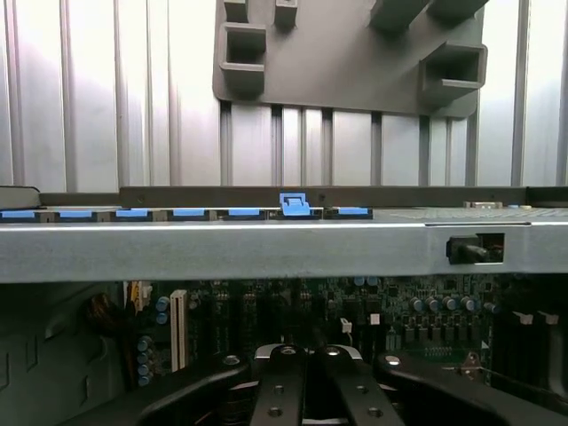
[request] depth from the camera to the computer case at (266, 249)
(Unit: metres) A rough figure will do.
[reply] 0.11 metres
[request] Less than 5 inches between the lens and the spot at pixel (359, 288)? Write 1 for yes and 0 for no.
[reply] 0
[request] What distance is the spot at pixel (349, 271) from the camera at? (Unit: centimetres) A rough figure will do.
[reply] 11 centimetres
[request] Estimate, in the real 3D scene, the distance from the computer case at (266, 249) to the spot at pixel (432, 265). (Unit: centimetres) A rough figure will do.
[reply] 5 centimetres
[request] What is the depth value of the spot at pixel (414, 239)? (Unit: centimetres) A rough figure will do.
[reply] 11 centimetres
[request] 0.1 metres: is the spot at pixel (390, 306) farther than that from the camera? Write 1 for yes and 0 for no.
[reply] 1
